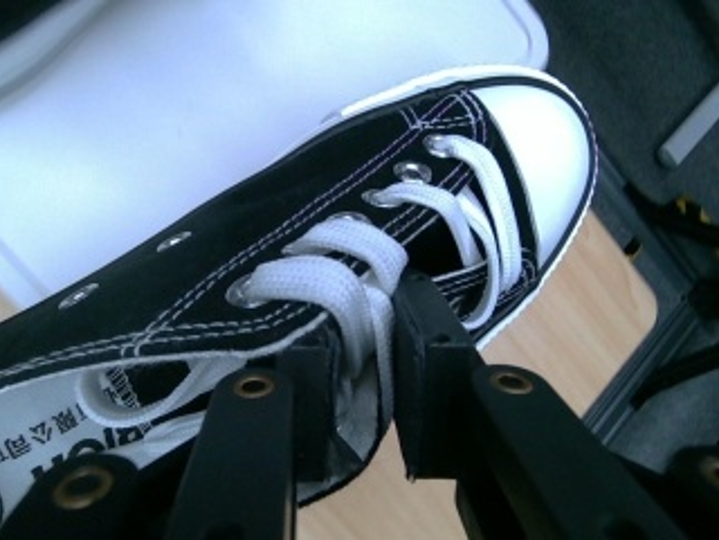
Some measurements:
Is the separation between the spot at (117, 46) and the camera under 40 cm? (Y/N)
Y.
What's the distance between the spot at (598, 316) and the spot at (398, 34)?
30.9 cm.
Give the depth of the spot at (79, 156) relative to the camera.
17.1 cm.
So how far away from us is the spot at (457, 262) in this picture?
14.3 cm.
